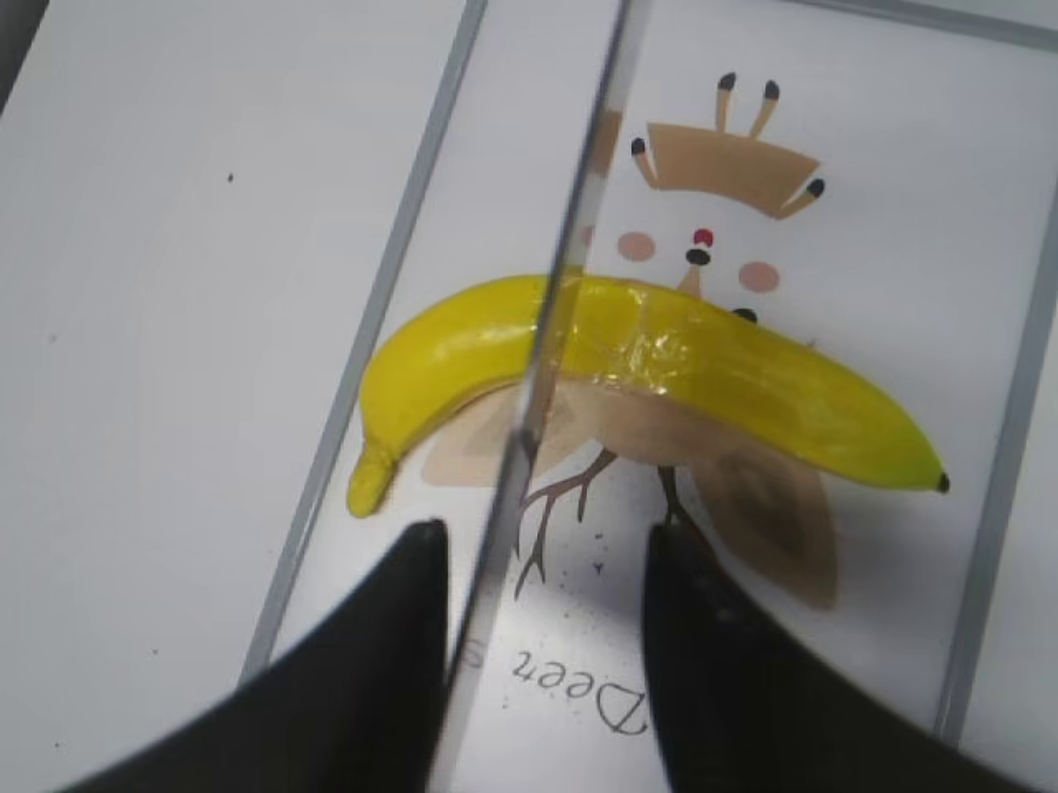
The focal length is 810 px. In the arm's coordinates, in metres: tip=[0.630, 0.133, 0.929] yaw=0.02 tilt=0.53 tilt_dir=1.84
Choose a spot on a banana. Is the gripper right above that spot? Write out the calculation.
Banana: pixel (640, 337)
Going straight down, the gripper lands at: (605, 541)
Error right in the image: about 0.012 m
Error up in the image: about 0.063 m
Image right, in the arm's axes = (cos(yaw), sin(yaw)) = (cos(0.02), sin(0.02)) = (1.000, 0.020)
Image up, in the arm's axes = (-sin(yaw), cos(yaw)) = (-0.020, 1.000)
Move = error right * image right + error up * image up = 0.012 * (1.000, 0.020) + 0.063 * (-0.020, 1.000) = (0.011, 0.063) m
Goal = tip + move = (0.630, 0.133) + (0.011, 0.063) = (0.641, 0.196) m
Distance to move = sqrt(0.011^2 + 0.063^2) = 0.064 m
Lined up (within 0.02 m)? 0.064 >= 0.02, so no
